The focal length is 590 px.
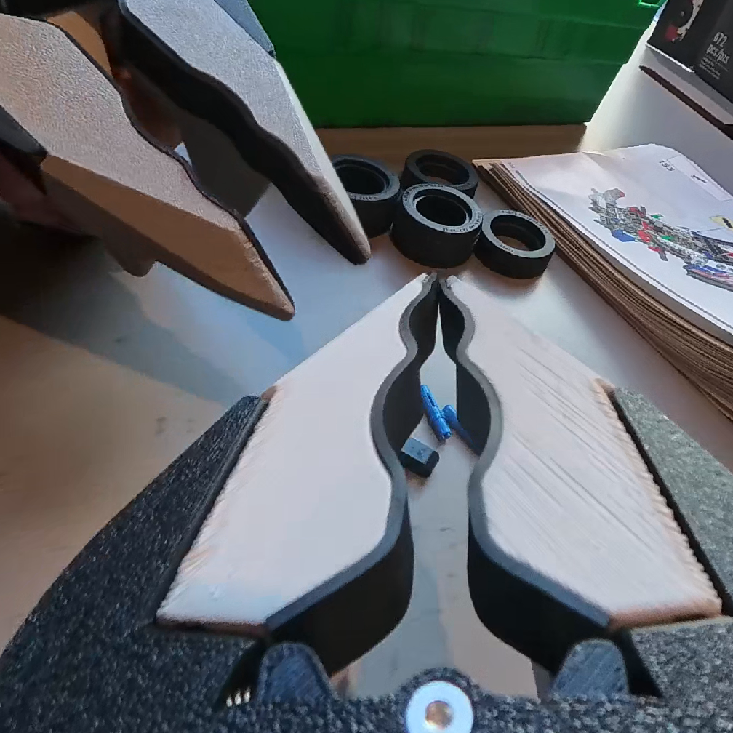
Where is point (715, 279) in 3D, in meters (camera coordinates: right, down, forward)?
(0.185, -0.046, 0.284)

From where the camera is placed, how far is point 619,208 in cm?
33.8

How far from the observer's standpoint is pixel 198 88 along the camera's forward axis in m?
0.167

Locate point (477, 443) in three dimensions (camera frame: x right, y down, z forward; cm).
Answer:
(2.1, 1.4, 10.5)

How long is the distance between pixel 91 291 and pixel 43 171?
0.346 ft

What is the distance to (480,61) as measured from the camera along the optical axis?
355 mm

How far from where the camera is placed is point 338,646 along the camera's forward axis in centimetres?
7.2

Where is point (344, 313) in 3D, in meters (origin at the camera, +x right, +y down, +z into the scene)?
(-0.007, -0.024, 0.256)

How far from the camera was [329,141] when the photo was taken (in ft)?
1.146

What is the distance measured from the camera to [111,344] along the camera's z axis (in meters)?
0.227

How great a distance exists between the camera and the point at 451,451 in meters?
0.217

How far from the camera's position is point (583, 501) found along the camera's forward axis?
75 millimetres

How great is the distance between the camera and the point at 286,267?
0.887 ft
